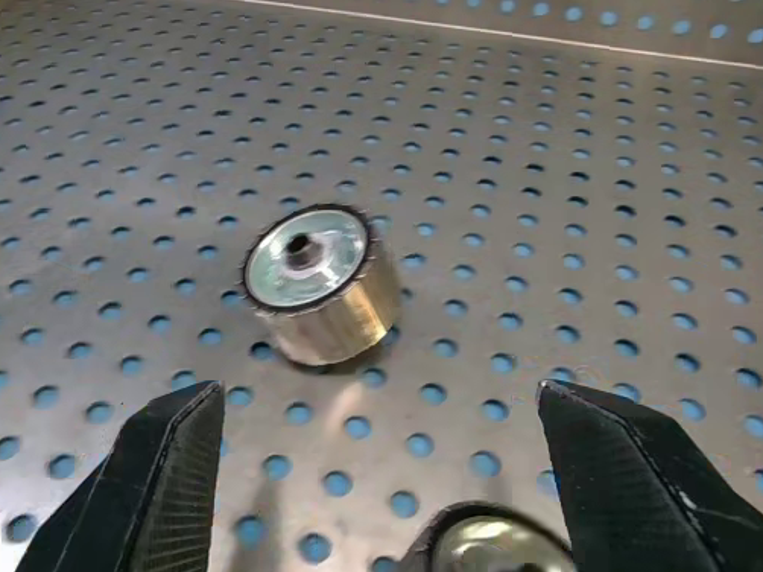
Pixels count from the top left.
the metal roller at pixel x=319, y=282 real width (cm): 3.4
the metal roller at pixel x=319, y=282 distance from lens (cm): 14.2
